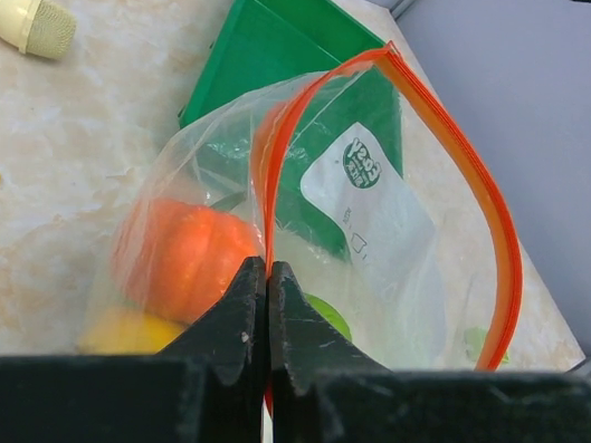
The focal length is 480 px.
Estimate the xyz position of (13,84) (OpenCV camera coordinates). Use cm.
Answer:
(-22.5, -11.0, 36.8)

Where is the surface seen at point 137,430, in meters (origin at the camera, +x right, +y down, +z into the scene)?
(-0.010, 0.013, 0.031)

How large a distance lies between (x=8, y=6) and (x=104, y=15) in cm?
12.7

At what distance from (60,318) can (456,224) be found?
54.3 cm

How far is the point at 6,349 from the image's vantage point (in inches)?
11.10

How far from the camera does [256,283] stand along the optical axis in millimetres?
121

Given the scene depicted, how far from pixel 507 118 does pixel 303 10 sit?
0.422 meters

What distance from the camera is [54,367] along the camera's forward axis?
0.033 m

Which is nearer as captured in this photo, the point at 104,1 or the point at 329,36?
the point at 104,1

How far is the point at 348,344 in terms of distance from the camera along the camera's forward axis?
0.086 metres

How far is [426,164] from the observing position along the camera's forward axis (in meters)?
0.724

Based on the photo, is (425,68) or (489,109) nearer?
(489,109)

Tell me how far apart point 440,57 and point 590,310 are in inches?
20.31

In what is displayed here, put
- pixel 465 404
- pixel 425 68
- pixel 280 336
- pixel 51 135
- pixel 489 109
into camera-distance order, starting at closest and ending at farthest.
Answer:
pixel 465 404, pixel 280 336, pixel 51 135, pixel 489 109, pixel 425 68

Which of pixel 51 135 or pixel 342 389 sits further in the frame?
pixel 51 135

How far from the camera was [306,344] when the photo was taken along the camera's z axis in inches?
3.32

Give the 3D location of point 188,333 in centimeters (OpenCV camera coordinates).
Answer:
(-2.0, 2.1, 8.9)

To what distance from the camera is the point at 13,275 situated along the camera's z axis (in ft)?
0.997

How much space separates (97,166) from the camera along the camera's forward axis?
0.380 metres

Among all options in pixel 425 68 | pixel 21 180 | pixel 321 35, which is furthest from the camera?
pixel 425 68

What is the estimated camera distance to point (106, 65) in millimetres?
437

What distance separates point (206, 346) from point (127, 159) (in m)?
0.353

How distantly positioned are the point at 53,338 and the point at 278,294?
9.80 inches
